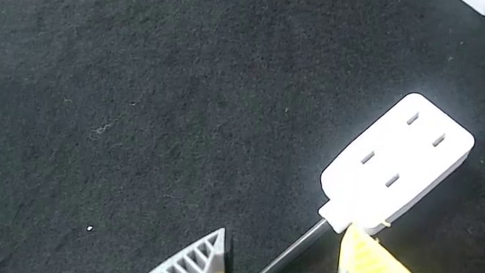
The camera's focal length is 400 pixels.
how long is the white socket
A: 0.027 m
B: 0.117 m
C: 0.056 m
C
What depth would a depth sensor at the camera report for the white socket?
A: 0.238 m
B: 0.142 m
B
Width across the white socket, please.
A: 0.030 m
B: 0.103 m
C: 0.056 m
D: 0.017 m
A
